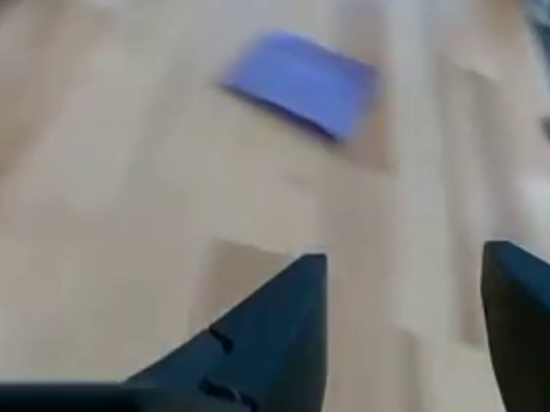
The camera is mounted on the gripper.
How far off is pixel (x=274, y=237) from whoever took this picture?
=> 30.4 centimetres
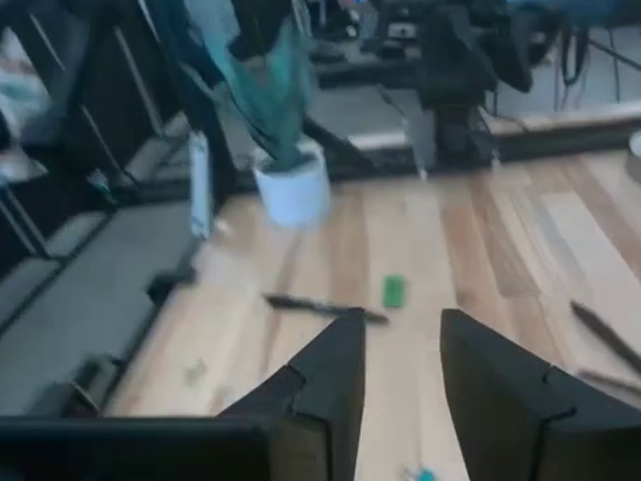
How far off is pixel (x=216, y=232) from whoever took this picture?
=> 66.0 centimetres
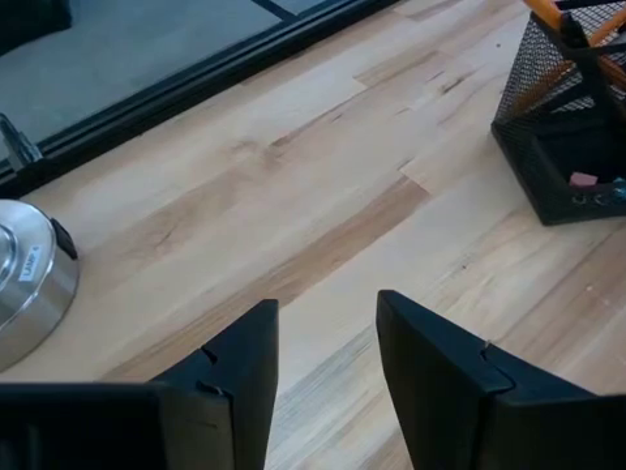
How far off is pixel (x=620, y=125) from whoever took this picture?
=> 30.0 centimetres
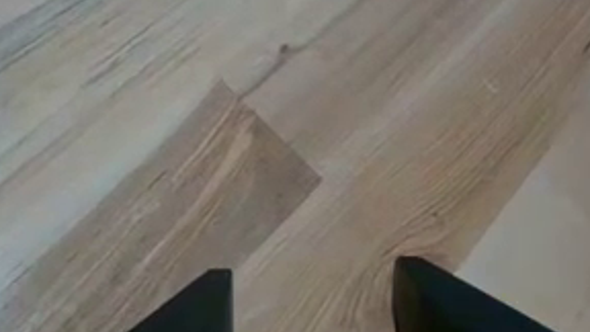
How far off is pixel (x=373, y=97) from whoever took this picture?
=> 20.2 centimetres
